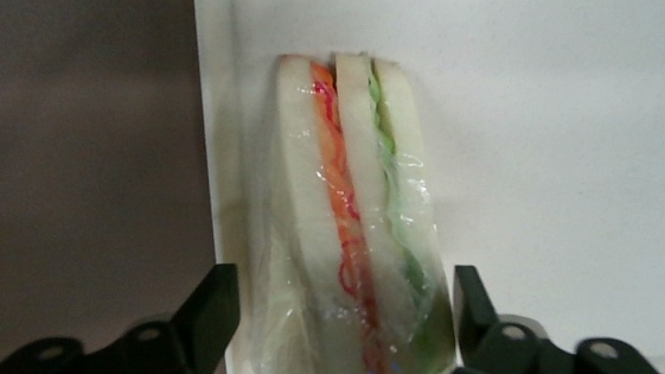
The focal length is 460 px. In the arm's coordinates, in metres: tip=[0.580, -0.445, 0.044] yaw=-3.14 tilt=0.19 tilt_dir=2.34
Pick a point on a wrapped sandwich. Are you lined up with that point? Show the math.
Wrapped sandwich: pixel (350, 233)
Spot straight below the gripper: (348, 279)
Offset right in the image ≈ 0.000 m
Offset up in the image ≈ 0.027 m
Image right, in the arm's axes = (cos(yaw), sin(yaw)) = (cos(-3.14), sin(-3.14)) = (-1.000, -0.002)
Image up, in the arm's axes = (-sin(yaw), cos(yaw)) = (0.002, -1.000)
Move = offset right × image right + offset up × image up = 0.000 × (-1.000, -0.002) + 0.027 × (0.002, -1.000) = (0.000, -0.027) m
New position = tip + move = (0.580, -0.445) + (0.000, -0.027) = (0.580, -0.472) m
Distance to move = √(0.000² + (-0.027)²) = 0.027 m
Lined up (within 0.02 m)? 0.027 ≥ 0.02, so no
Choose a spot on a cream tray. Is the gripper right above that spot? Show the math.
Cream tray: pixel (569, 19)
Spot straight below the gripper: (348, 279)
Offset right in the image ≈ 0.095 m
Offset up in the image ≈ 0.086 m
Image right, in the arm's axes = (cos(yaw), sin(yaw)) = (cos(-3.14), sin(-3.14)) = (-1.000, -0.002)
Image up, in the arm's axes = (-sin(yaw), cos(yaw)) = (0.002, -1.000)
Move = offset right × image right + offset up × image up = 0.095 × (-1.000, -0.002) + 0.086 × (0.002, -1.000) = (-0.095, -0.086) m
New position = tip + move = (0.580, -0.445) + (-0.095, -0.086) = (0.485, -0.531) m
Distance to move = √((-0.095)² + (-0.086)²) = 0.128 m
Lined up (within 0.02 m)? 0.128 ≥ 0.02, so no
